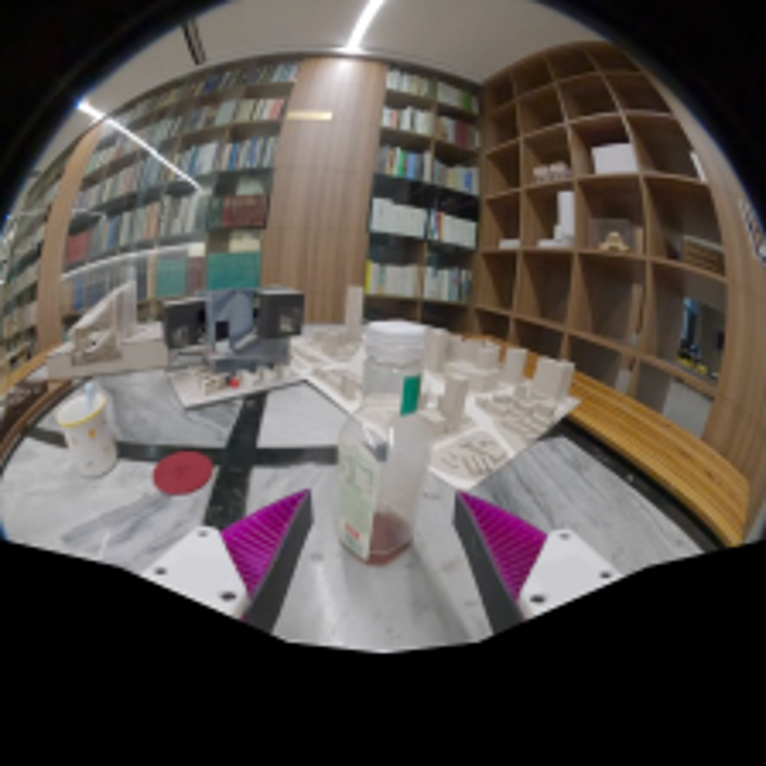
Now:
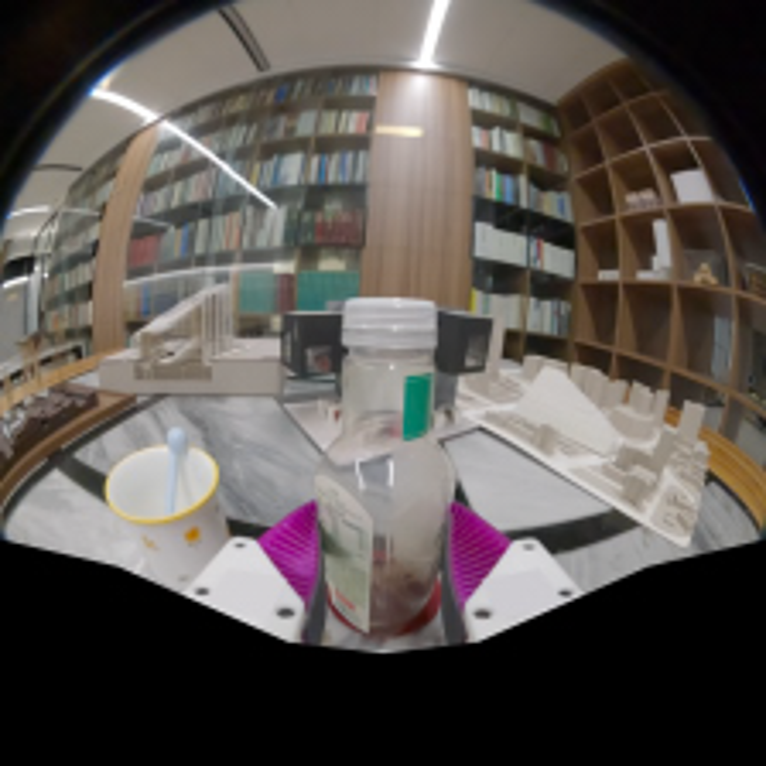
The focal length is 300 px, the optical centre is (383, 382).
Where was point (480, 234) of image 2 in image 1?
[378, 209]
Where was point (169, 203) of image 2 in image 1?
[101, 198]
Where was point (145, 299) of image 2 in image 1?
[78, 292]
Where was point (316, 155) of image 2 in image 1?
[229, 143]
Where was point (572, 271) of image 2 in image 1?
[473, 241]
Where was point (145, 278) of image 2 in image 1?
[78, 270]
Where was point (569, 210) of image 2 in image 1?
[475, 183]
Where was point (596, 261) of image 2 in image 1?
[501, 231]
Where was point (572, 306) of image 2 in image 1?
[473, 274]
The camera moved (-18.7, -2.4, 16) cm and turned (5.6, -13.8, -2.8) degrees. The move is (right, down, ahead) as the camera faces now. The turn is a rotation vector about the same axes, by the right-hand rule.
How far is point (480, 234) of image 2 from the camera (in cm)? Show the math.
Match in image 1: (378, 209)
Lens distortion: too large to triangulate
Depth by eye ~ 187.7 cm
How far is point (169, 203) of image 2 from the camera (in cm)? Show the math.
Match in image 1: (101, 198)
Lens distortion: too large to triangulate
Depth by eye ~ 168.3 cm
